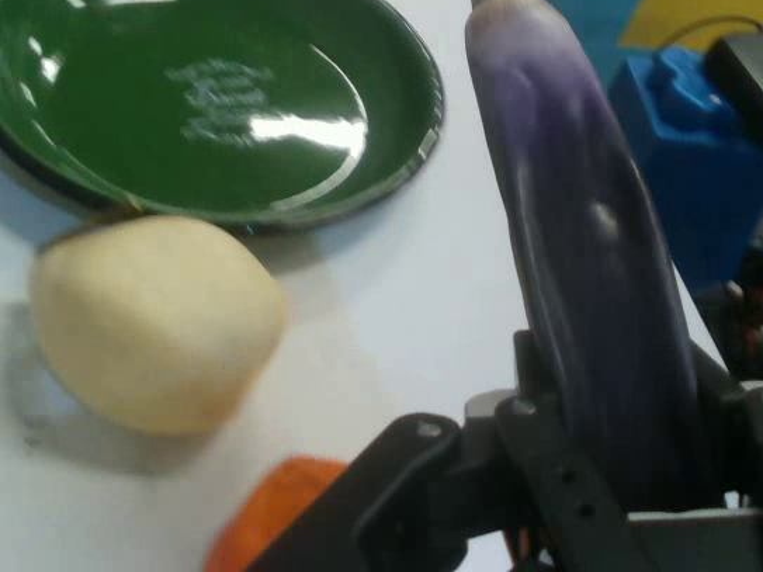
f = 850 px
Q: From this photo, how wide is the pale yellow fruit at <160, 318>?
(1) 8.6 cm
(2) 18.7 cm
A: (1)
